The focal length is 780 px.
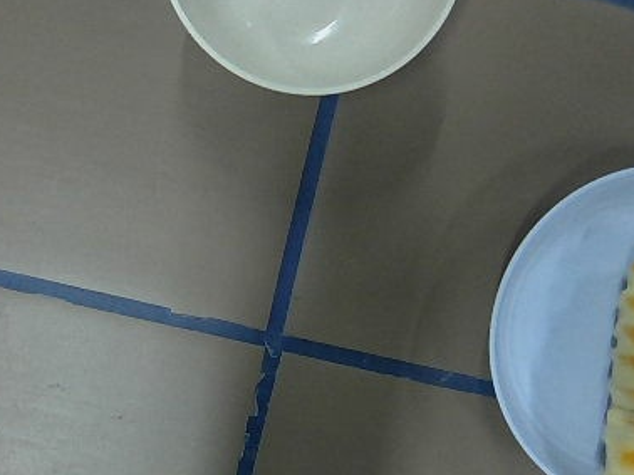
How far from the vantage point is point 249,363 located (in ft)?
1.49

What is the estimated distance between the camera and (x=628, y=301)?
1.497ft

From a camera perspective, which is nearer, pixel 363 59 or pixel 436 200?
pixel 363 59

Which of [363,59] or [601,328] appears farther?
[601,328]

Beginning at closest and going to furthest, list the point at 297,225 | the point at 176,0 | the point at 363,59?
the point at 176,0
the point at 363,59
the point at 297,225

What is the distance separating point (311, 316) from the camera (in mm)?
457

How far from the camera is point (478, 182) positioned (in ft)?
1.53

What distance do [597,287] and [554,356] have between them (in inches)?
1.89

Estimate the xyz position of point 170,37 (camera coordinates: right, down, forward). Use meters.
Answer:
(-0.084, -0.113, 0.441)

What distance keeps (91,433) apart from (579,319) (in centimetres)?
29.6

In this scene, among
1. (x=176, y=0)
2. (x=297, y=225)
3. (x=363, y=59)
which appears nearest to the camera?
(x=176, y=0)

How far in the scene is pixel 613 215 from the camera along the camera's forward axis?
47.2 centimetres

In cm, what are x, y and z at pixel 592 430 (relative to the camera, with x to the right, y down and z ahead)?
(16.5, 11.6, 47.8)

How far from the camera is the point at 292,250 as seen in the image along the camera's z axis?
0.45 meters

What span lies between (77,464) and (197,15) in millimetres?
263

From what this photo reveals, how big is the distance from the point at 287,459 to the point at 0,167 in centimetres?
23.9

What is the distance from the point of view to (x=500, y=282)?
1.542ft

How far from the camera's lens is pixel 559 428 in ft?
1.55

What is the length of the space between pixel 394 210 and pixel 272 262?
7.8cm

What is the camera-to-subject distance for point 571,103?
1.542ft

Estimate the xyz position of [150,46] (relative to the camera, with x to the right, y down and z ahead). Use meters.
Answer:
(-0.095, -0.109, 0.440)

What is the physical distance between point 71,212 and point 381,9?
20.7cm

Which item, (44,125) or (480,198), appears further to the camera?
(480,198)
